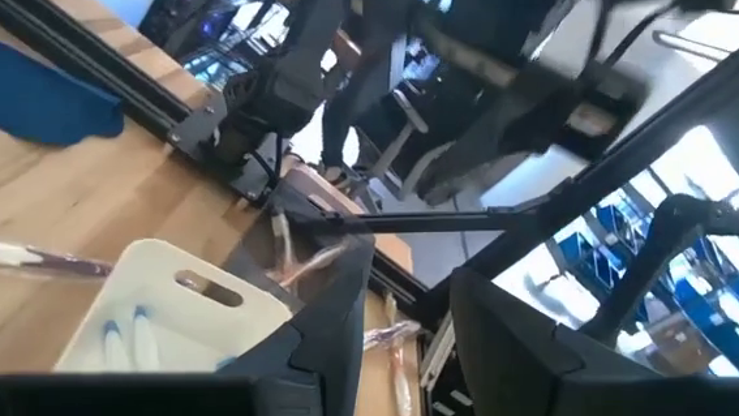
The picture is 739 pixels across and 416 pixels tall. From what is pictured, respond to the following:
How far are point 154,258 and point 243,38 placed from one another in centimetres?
255.9

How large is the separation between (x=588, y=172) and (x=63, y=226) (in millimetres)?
546

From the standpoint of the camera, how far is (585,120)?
215 mm

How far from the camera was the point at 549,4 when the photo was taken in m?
0.219

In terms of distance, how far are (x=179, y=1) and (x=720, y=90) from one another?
7.390ft

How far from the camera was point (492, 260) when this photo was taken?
22.69 inches

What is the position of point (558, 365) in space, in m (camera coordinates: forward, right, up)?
(0.060, 0.027, -0.023)

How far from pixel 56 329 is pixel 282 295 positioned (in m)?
0.159

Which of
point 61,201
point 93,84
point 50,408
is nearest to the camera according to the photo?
point 50,408

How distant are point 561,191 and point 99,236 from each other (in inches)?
19.68

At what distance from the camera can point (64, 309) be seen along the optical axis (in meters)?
0.309

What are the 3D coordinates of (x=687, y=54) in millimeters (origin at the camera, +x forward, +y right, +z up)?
(3409, 2630, 1271)

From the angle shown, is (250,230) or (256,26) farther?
(256,26)

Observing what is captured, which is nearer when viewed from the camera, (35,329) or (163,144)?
(35,329)

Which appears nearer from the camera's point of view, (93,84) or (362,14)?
(362,14)

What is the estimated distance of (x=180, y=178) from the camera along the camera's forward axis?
48.6cm

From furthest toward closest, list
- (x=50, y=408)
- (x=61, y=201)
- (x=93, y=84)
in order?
(x=93, y=84) → (x=61, y=201) → (x=50, y=408)

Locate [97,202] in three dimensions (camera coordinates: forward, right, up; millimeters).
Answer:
(388, -250, 5)

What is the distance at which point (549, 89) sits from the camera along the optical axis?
0.210 meters

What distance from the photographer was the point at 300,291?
0.479 m

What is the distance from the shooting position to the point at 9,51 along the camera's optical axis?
42.4 centimetres

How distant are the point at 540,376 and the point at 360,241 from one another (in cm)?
47.7

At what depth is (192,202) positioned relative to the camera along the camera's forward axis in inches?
18.65
